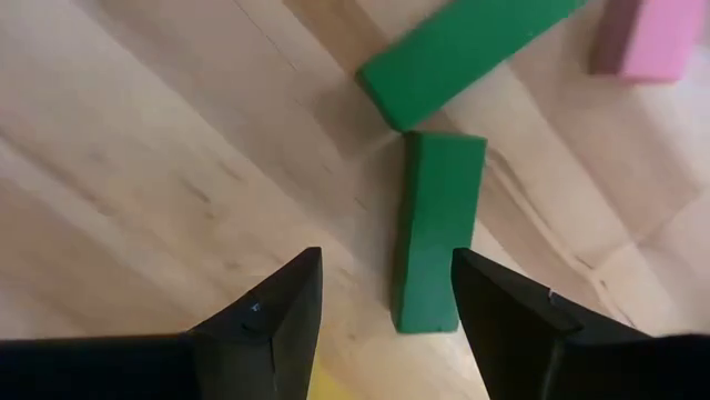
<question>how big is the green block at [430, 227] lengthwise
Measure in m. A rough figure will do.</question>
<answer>0.08 m.</answer>
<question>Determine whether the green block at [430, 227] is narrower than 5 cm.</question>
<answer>Yes</answer>
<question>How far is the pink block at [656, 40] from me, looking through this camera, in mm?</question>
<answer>135 mm or so.</answer>
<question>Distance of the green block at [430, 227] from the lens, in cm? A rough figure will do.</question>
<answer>The camera is 14 cm from the green block at [430, 227].</answer>
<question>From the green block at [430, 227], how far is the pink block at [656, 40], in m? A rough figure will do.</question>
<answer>The distance is about 0.11 m.</answer>
